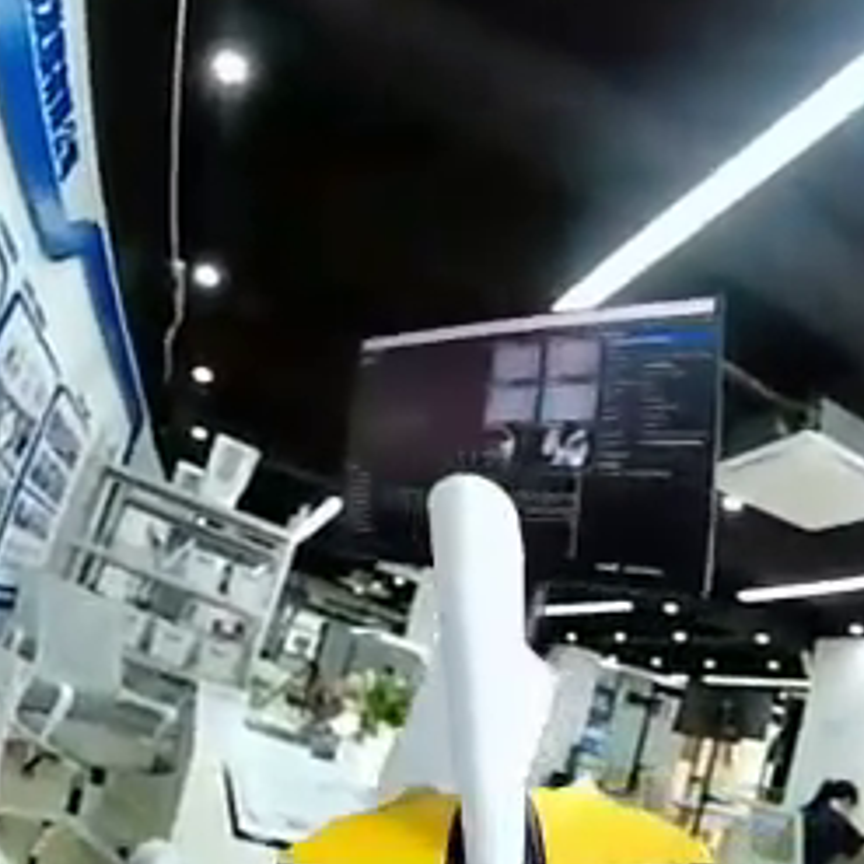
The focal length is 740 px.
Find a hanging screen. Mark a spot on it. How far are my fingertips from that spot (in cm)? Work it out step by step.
Where the fingertips would meet: pixel (553, 762), depth ≈ 12.8 cm
Hanging screen: pixel (533, 435), depth ≈ 94.2 cm
Forward = object depth - fingertip depth = 94.2 - 12.8 = 81.4 cm
Right of the fingertips ≈ 4.2 cm
Down from the fingertips ≈ -9.0 cm
Straight-line distance = √(forward² + right² + down²) = √(81.4² + 4.2² + (-9.0)²) = 82.0 cm
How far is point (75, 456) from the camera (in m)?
3.71
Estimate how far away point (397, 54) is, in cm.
220.7
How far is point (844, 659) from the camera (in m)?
5.33
